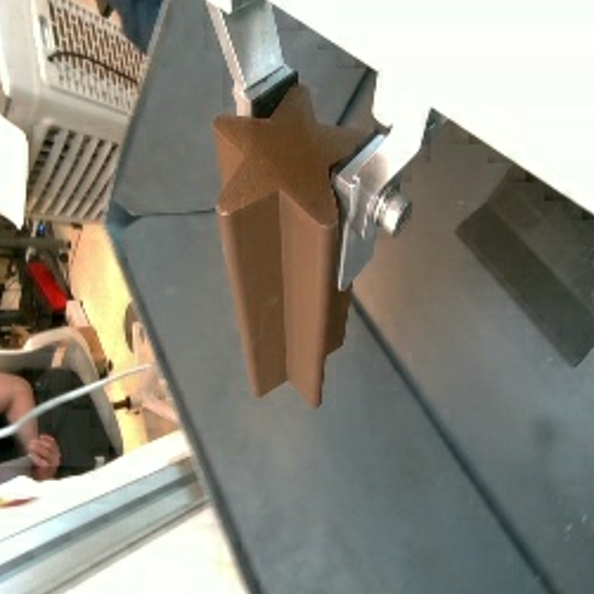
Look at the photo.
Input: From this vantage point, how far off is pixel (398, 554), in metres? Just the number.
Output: 0.328
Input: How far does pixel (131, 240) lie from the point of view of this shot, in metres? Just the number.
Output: 0.473
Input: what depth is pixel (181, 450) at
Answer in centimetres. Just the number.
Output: 42.5
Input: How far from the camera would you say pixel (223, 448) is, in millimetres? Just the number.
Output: 369
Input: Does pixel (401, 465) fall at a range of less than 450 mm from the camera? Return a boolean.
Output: True
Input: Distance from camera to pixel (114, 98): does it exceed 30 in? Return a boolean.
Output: True
